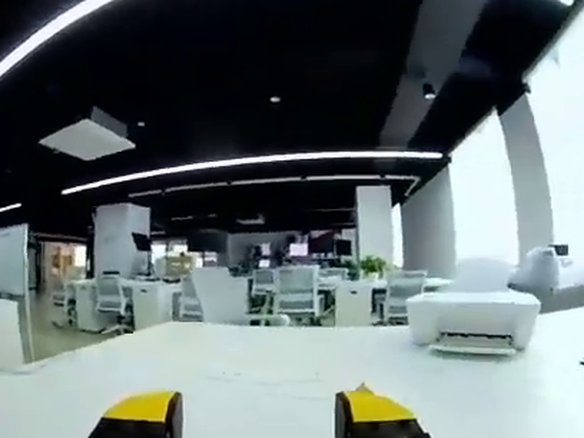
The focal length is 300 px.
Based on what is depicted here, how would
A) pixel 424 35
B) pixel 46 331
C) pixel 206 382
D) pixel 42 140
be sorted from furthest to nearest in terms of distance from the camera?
pixel 46 331, pixel 42 140, pixel 424 35, pixel 206 382

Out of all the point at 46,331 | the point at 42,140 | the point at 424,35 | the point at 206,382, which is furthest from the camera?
the point at 46,331

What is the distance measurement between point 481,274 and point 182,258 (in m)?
5.381

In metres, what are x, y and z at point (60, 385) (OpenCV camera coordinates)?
(-0.475, 0.333, 0.414)

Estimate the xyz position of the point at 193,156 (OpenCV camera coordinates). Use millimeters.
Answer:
(-1504, -1004, 4488)

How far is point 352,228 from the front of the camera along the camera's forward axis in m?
5.886

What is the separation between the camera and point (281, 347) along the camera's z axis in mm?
878

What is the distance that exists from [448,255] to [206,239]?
382.5 cm

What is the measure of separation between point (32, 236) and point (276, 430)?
630.7 cm

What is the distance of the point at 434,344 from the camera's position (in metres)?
0.761

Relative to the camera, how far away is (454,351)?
2.349 ft

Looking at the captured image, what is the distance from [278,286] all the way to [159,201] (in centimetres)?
380.8

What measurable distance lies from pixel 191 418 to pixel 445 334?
752 millimetres

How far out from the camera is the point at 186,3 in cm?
166.8

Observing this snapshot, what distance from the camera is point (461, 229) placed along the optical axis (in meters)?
3.923

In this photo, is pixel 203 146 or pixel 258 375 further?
pixel 203 146

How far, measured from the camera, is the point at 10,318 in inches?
51.14

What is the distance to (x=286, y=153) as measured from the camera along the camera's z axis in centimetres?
435.3

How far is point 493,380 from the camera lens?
0.477 meters

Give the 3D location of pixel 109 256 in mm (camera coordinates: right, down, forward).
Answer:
(-3758, 702, 5392)

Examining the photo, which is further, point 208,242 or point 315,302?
point 208,242

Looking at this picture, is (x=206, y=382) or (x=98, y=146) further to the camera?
(x=98, y=146)

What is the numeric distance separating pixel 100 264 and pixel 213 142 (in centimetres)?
372.1
